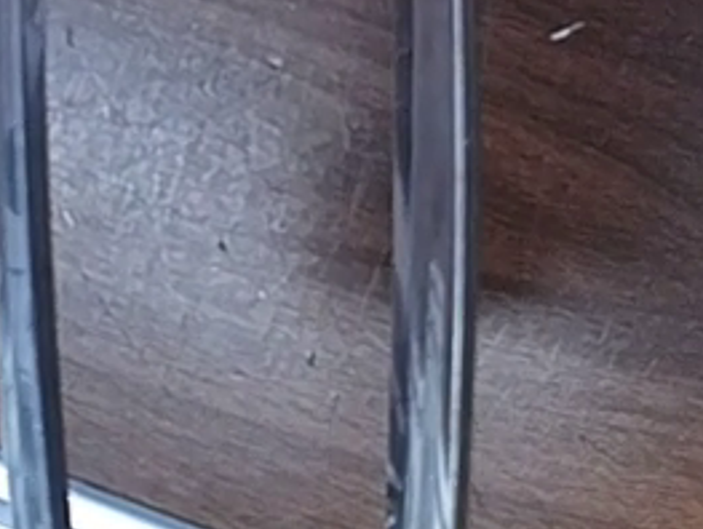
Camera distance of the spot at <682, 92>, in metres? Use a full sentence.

From the viewpoint of this photo, the spot at <682, 92> is 0.148 metres away.

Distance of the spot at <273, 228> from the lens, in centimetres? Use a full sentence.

Seen from the camera, the spot at <273, 228> lies at a depth of 16.4 centimetres.

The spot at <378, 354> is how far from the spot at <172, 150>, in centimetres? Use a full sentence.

The distance of the spot at <172, 150> from the spot at <378, 354> is about 5.4 centimetres.

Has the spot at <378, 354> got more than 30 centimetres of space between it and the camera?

no

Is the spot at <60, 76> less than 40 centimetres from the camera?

yes

